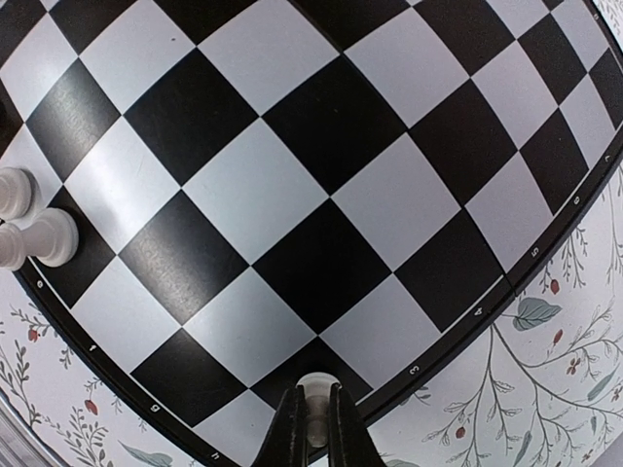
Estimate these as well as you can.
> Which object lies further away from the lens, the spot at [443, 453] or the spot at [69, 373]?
spot at [443, 453]
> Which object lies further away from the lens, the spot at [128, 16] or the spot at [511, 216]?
spot at [511, 216]
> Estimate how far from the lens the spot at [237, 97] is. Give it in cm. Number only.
9.1
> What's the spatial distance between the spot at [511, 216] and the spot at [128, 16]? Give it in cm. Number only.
15.0
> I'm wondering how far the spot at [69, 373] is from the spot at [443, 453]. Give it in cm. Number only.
18.9
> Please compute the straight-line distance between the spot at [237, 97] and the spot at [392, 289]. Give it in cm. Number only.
7.7
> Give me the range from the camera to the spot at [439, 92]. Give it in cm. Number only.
9.6
